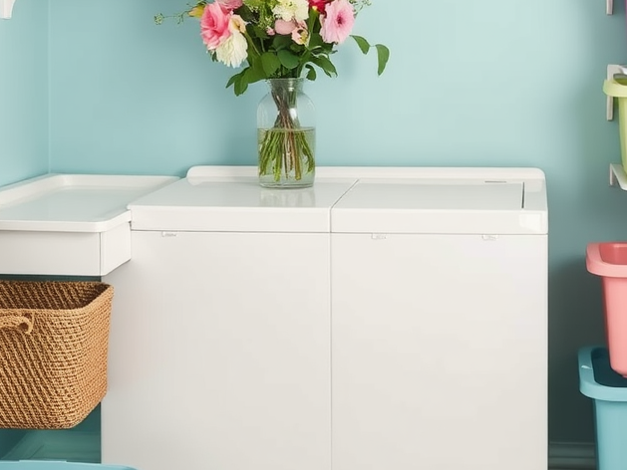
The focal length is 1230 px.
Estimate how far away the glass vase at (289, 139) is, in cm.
297.9
